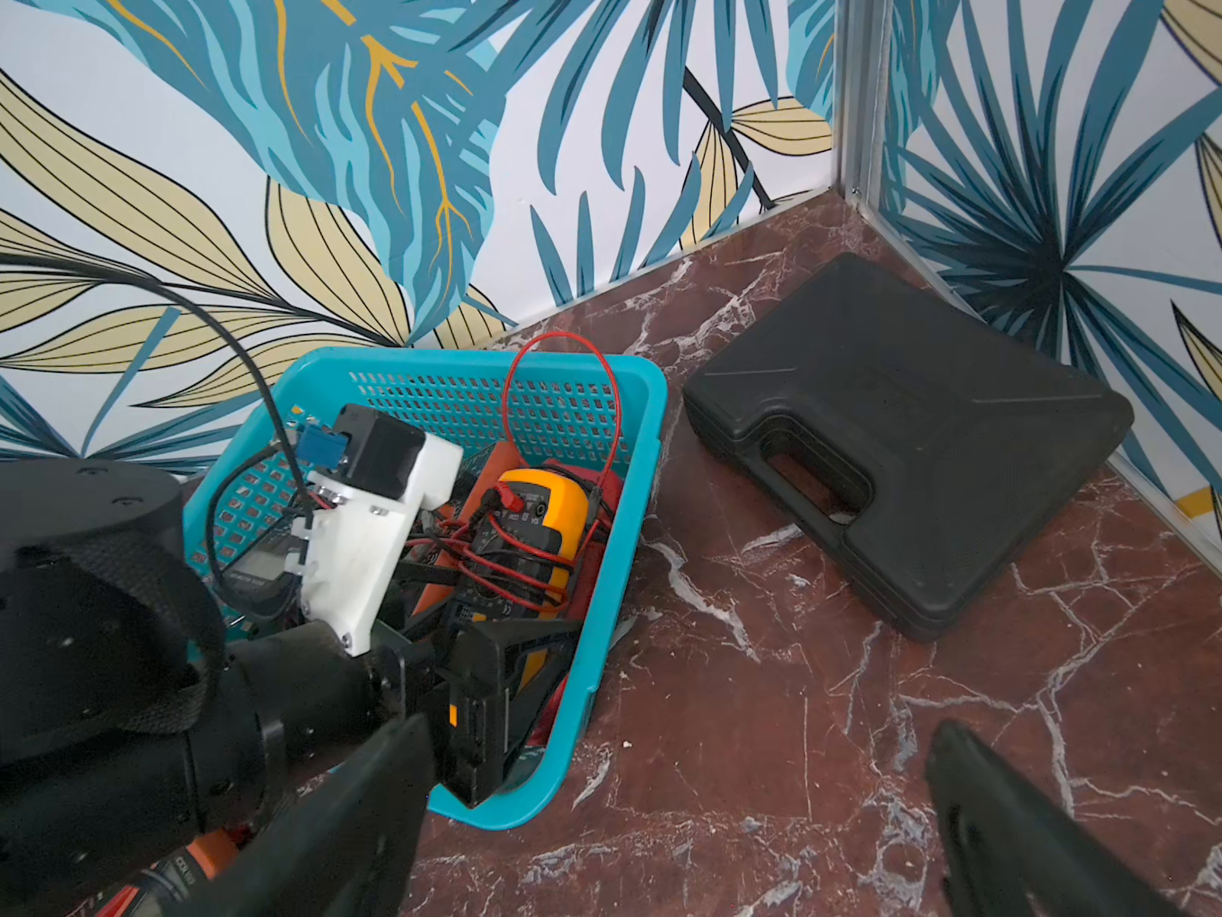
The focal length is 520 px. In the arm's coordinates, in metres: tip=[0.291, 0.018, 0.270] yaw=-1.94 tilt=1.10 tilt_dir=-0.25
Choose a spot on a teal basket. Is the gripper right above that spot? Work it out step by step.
Teal basket: at (434, 390)
Where the gripper would land: (774, 819)
Offset right in the image ~ -0.246 m
Offset up in the image ~ 0.277 m
Image right, in the arm's axes = (cos(yaw), sin(yaw)) = (cos(-1.94), sin(-1.94)) = (-0.361, -0.933)
Image up, in the arm's axes = (-sin(yaw), cos(yaw)) = (0.933, -0.361)
Move = offset right * image right + offset up * image up = -0.246 * (-0.361, -0.933) + 0.277 * (0.933, -0.361) = (0.347, 0.130) m
New position = tip + move = (0.291, 0.018) + (0.347, 0.130) = (0.638, 0.148) m
Length of the move = sqrt(0.347**2 + 0.130**2) = 0.371 m
Lined up (within 0.02 m)? 0.371 >= 0.02, so no
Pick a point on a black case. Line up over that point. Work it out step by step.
Black case: at (954, 434)
Where the gripper would land: (774, 819)
Offset right in the image ~ 0.137 m
Offset up in the image ~ 0.186 m
Image right, in the arm's axes = (cos(yaw), sin(yaw)) = (cos(-1.94), sin(-1.94)) = (-0.361, -0.933)
Image up, in the arm's axes = (-sin(yaw), cos(yaw)) = (0.933, -0.361)
Move = offset right * image right + offset up * image up = 0.137 * (-0.361, -0.933) + 0.186 * (0.933, -0.361) = (0.124, -0.195) m
New position = tip + move = (0.291, 0.018) + (0.124, -0.195) = (0.415, -0.177) m
Length of the move = sqrt(0.124**2 + (-0.195)**2) = 0.231 m
Lined up already (within 0.02 m)? 0.231 >= 0.02, so no
